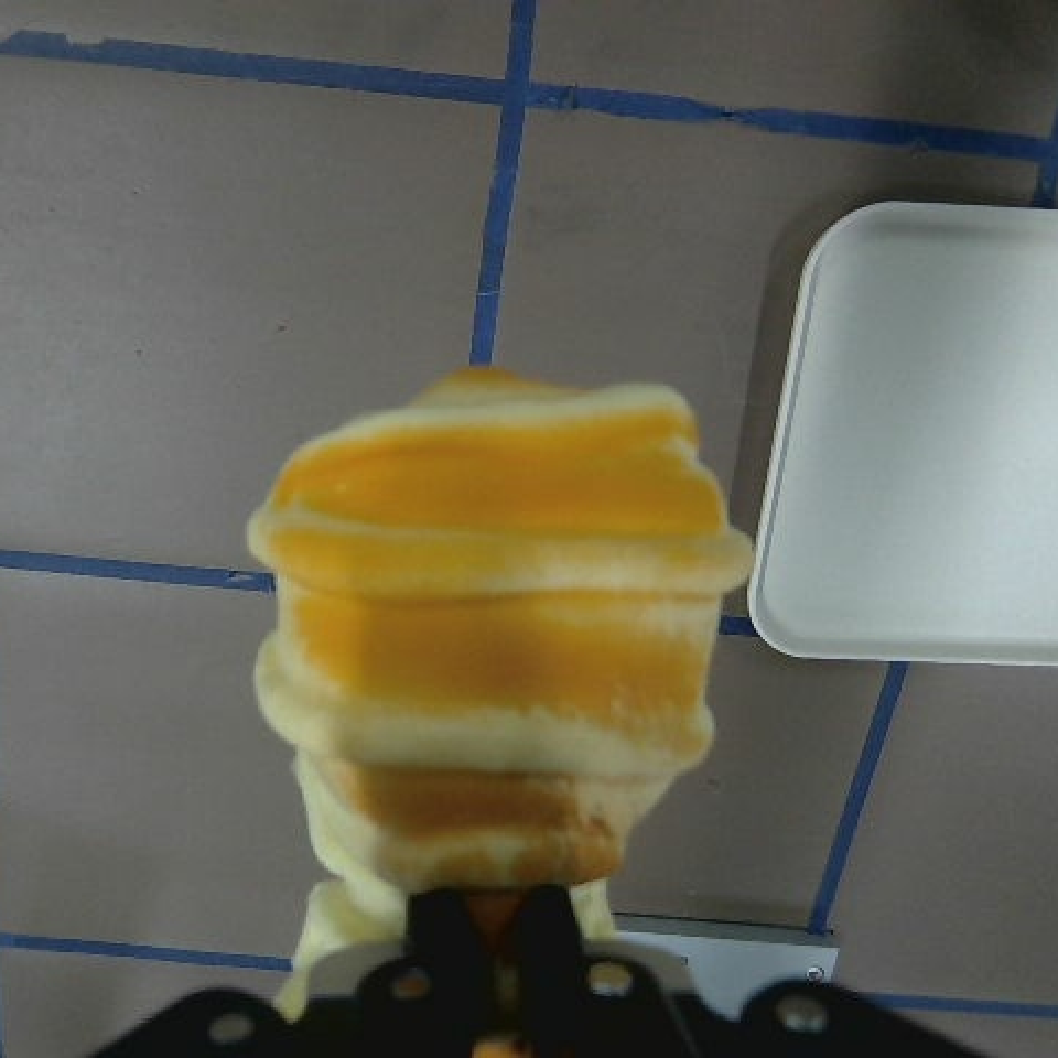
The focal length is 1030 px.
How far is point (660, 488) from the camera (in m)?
0.16
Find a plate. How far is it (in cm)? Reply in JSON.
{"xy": [931, 530], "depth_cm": 50.3}
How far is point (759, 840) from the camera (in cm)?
57.2
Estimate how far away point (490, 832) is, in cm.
14.7
